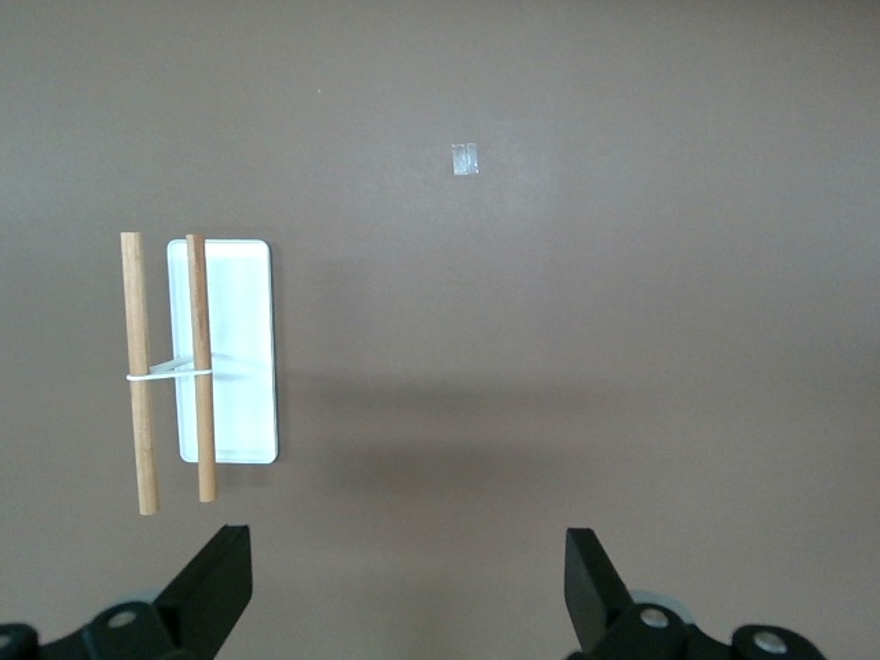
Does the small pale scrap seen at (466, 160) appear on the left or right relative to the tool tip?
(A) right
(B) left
A
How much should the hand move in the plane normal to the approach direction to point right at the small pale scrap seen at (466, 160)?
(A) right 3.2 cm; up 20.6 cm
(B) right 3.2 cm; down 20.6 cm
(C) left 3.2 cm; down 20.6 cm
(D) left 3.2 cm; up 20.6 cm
A
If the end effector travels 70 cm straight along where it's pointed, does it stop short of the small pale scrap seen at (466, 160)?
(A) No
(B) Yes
A
